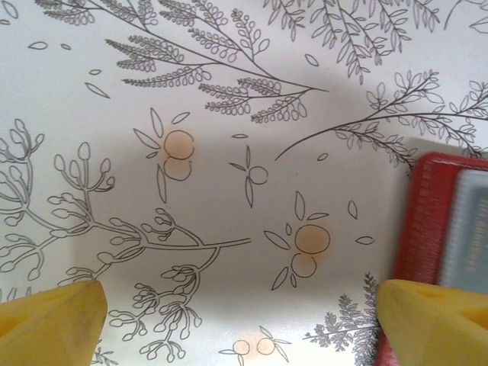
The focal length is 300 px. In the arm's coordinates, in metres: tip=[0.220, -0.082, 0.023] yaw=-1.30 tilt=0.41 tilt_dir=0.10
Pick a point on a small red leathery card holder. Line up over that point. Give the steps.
Small red leathery card holder: pixel (436, 171)
Where the gripper would land: (249, 276)
Offset right in the image ≈ 0.066 m
Offset up in the image ≈ 0.038 m
Image right, in the arm's axes = (cos(yaw), sin(yaw)) = (cos(-1.30), sin(-1.30)) = (0.267, -0.964)
Image up, in the arm's axes = (-sin(yaw), cos(yaw)) = (0.964, 0.267)
Move = offset right × image right + offset up × image up = 0.066 × (0.267, -0.964) + 0.038 × (0.964, 0.267) = (0.054, -0.053) m
Target = tip + move = (0.220, -0.082) + (0.054, -0.053) = (0.274, -0.135) m
Length of the move = √(0.054² + (-0.053)²) = 0.076 m
Lined up before the move (within 0.02 m)? 0.076 ≥ 0.02, so no
